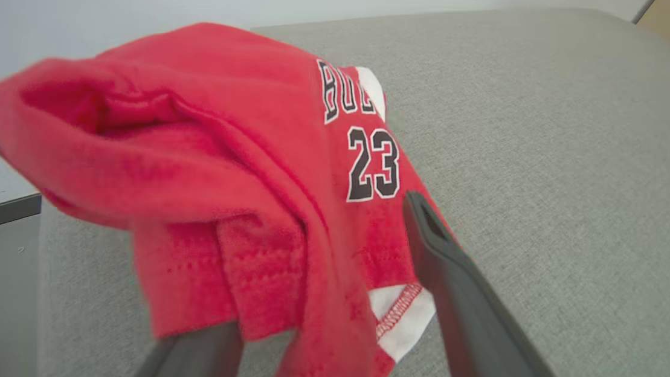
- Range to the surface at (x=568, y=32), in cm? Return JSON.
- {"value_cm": 39.9}
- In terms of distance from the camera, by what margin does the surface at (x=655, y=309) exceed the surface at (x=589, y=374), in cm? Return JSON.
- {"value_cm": 2.6}
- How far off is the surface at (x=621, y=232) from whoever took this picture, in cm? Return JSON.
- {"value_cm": 19.2}
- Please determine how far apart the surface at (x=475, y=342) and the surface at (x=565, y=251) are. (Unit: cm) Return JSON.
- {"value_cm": 15.7}
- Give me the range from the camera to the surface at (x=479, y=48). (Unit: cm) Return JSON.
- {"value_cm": 32.4}
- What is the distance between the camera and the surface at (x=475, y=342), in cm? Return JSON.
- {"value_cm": 6.1}
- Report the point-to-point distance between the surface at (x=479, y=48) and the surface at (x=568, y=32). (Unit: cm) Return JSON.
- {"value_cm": 18.7}
